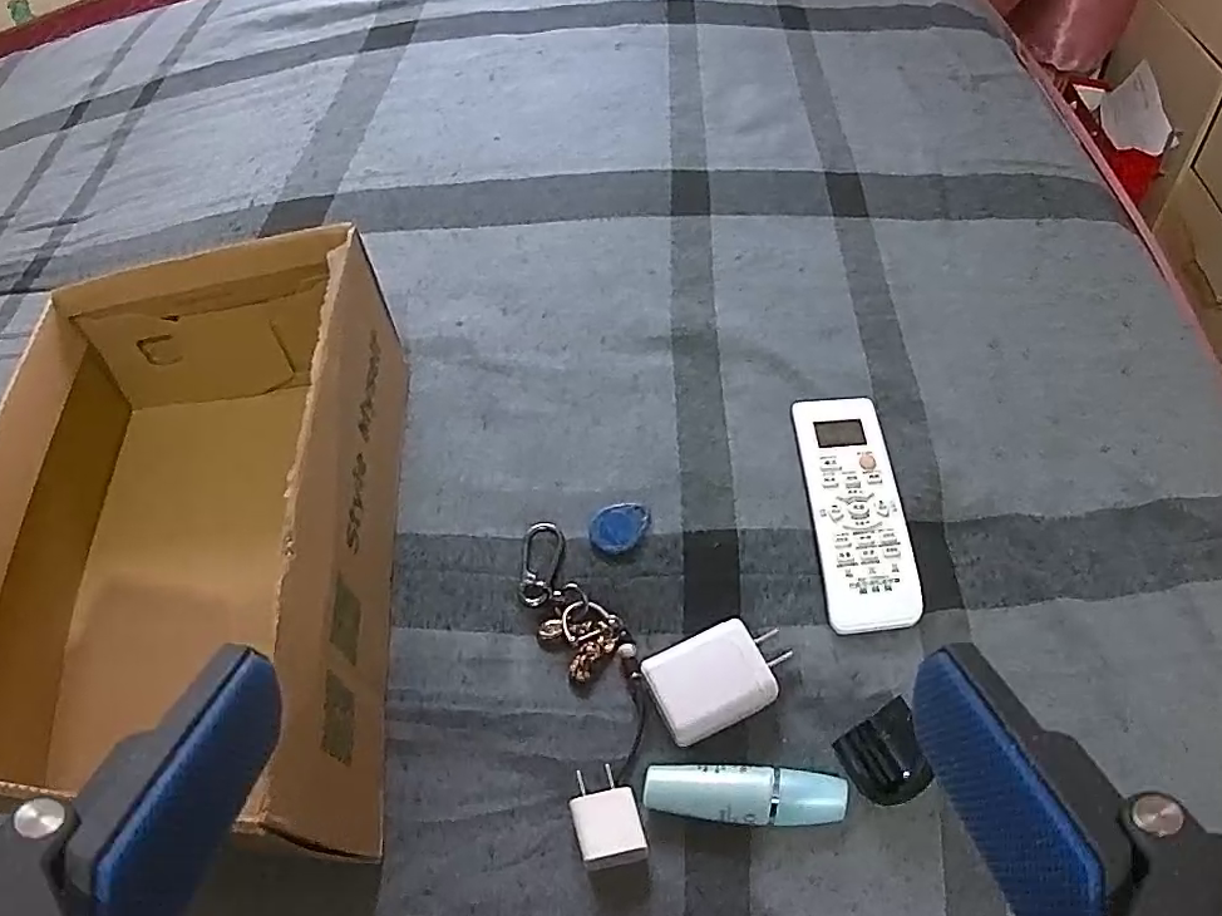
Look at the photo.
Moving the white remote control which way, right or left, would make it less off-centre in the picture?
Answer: left
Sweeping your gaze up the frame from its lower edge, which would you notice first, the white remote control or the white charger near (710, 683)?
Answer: the white charger
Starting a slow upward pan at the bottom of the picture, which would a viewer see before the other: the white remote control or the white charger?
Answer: the white charger
